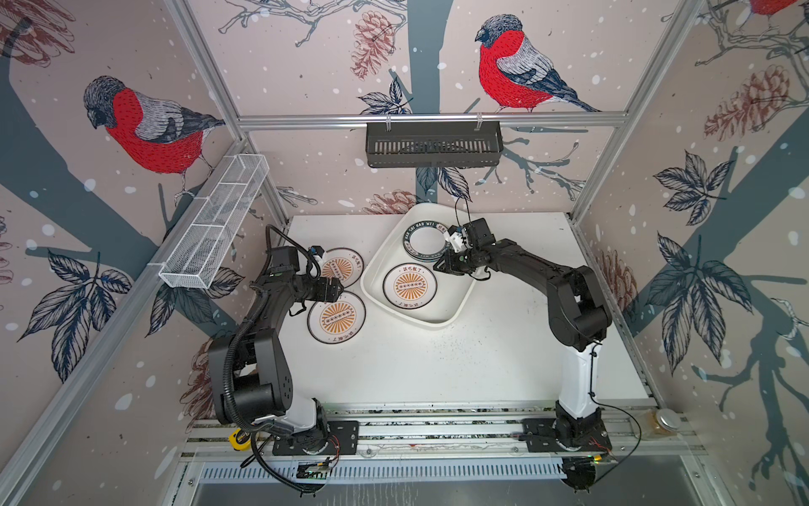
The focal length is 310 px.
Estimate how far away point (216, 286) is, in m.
0.878
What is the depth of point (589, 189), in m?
1.144
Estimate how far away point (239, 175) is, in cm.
92.5
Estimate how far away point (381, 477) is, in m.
0.705
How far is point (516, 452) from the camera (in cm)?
72.9
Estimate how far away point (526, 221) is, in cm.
122.9
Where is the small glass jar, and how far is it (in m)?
(662, 423), 0.673 m
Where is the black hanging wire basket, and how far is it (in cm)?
(406, 147), 106.9 cm
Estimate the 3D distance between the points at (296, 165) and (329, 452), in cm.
88.3
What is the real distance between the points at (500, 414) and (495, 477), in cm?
14.0
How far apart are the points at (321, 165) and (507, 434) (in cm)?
100.1
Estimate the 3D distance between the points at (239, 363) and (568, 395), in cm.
62.8
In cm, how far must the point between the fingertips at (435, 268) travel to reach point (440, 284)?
8.1
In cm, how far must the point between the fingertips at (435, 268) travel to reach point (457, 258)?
11.5
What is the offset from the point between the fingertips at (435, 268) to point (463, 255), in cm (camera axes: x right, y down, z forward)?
7.1, -4.6, -10.4
